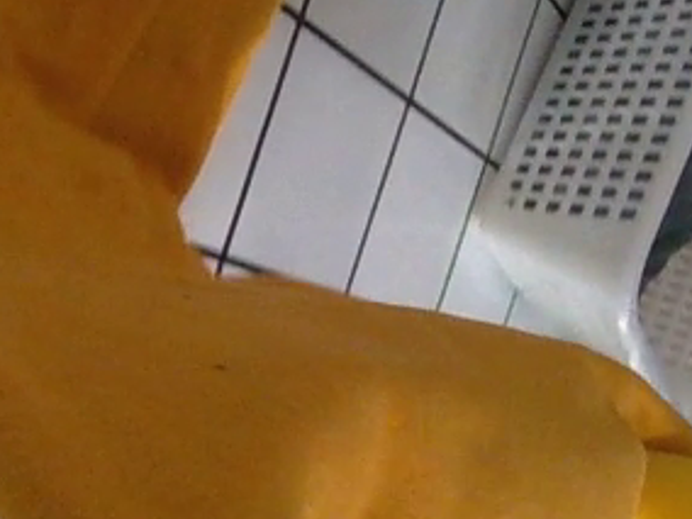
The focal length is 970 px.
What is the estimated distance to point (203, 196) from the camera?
36.5 cm

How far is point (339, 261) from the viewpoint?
458mm

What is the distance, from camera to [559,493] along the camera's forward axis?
0.560ft

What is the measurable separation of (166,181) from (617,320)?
0.26 m

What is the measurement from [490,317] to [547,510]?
454 mm

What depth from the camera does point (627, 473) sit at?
0.19 meters

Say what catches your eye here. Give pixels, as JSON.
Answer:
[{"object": "yellow cloth", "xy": [147, 359]}]

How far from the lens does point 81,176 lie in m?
0.27

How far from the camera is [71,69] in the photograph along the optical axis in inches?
11.00

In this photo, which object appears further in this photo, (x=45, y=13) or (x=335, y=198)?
(x=335, y=198)

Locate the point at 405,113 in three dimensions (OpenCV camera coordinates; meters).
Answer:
(0.027, -0.070, 0.475)

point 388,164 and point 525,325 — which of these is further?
point 525,325

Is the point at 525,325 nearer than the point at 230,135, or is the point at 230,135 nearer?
the point at 230,135

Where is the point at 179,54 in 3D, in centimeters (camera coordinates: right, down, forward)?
(-5.5, -6.7, 31.2)

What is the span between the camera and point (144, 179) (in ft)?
0.99

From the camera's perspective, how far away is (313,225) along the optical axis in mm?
432

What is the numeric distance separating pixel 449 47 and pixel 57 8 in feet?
0.84

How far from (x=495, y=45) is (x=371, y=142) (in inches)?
4.73
